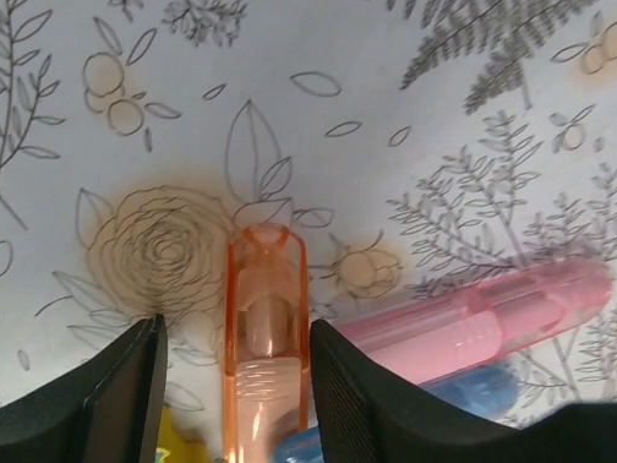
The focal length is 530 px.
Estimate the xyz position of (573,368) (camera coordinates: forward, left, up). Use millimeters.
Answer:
(191, -91, -47)

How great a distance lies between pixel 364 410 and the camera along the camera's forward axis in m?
0.082

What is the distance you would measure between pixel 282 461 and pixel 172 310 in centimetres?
5.2

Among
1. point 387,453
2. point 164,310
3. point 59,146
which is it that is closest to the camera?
point 387,453

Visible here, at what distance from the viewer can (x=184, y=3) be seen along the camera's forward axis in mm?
114

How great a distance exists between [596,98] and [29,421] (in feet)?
0.497

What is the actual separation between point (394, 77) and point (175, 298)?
8.1cm

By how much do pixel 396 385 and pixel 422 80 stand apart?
0.077 meters

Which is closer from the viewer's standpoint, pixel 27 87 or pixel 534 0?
pixel 27 87

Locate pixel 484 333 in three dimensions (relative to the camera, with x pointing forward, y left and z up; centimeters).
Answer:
(15.4, -4.9, -2.9)

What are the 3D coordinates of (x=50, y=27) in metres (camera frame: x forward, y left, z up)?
(0.109, 0.056, 0.044)

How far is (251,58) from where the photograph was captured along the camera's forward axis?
0.123 meters

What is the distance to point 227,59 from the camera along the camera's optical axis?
121 mm

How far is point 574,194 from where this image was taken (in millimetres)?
160

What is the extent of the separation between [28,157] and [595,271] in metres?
0.164

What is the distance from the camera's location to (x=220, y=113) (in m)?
0.126

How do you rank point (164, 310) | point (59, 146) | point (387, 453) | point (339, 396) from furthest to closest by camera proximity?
point (164, 310)
point (59, 146)
point (339, 396)
point (387, 453)

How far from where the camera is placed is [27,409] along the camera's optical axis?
0.243 ft

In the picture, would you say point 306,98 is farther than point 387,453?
Yes

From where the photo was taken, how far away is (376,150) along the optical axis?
0.140 m

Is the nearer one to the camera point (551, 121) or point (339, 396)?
point (339, 396)

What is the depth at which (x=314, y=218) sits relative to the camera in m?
0.144

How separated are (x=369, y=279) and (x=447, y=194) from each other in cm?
3.2
